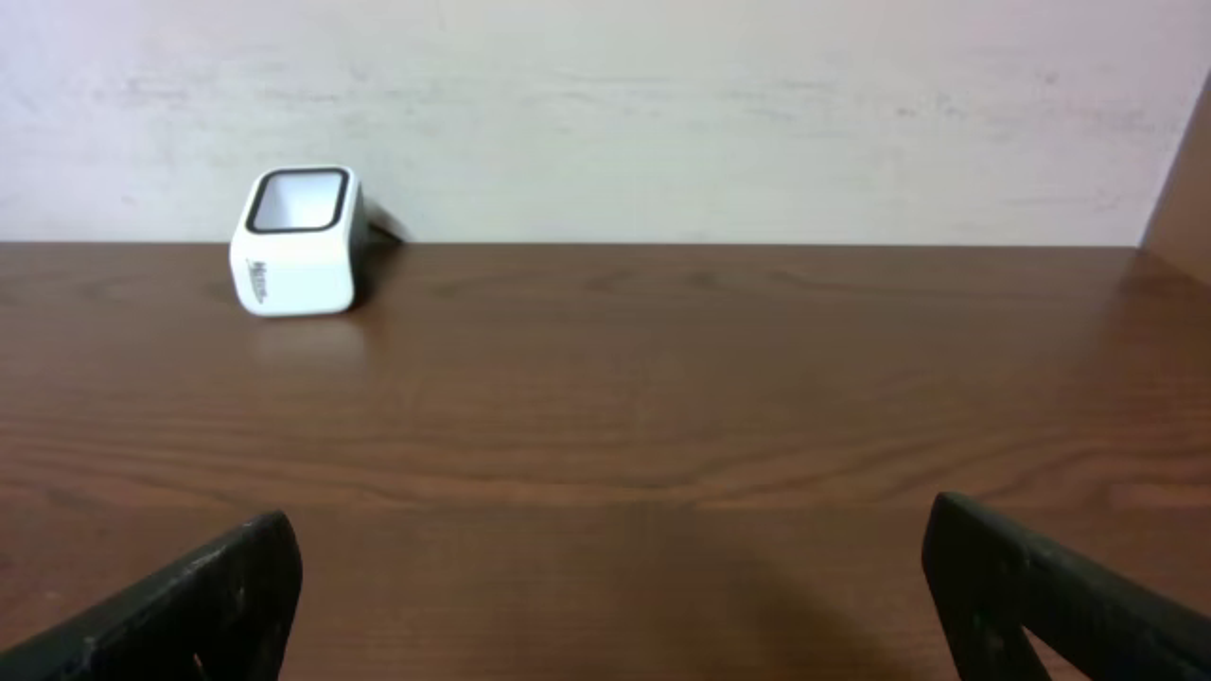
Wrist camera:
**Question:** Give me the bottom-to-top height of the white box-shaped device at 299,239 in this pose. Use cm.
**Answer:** 8 cm

